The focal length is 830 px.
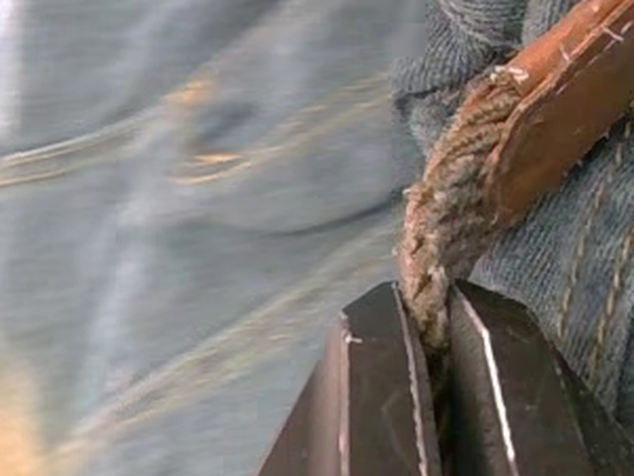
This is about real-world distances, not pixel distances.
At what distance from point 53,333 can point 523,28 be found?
0.18 meters

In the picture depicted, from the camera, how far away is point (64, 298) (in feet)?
0.81

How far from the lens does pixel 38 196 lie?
263mm

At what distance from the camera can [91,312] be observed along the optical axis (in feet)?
0.78

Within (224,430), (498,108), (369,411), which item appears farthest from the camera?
(224,430)

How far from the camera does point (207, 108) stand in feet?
0.71

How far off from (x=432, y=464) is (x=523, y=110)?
45 millimetres

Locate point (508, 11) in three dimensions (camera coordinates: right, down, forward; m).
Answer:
(0.026, -0.031, 0.115)

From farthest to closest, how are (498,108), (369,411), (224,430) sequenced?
(224,430)
(498,108)
(369,411)

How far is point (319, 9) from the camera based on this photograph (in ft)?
0.61

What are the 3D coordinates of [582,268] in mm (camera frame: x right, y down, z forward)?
(34, 4, 104)

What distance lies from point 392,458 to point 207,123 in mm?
161

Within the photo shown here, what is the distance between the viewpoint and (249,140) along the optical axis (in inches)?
7.90

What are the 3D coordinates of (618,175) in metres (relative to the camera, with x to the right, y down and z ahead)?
(0.038, -0.008, 0.104)

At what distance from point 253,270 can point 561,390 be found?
128 millimetres

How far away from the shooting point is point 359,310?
0.08 metres

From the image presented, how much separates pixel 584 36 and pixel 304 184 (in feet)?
0.31

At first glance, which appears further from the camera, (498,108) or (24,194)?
(24,194)

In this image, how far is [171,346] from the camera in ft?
0.69

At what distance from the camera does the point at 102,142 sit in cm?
25.0

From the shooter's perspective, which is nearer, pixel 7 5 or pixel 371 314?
pixel 371 314

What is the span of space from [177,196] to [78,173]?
0.162 ft

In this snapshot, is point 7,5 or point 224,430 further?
point 7,5
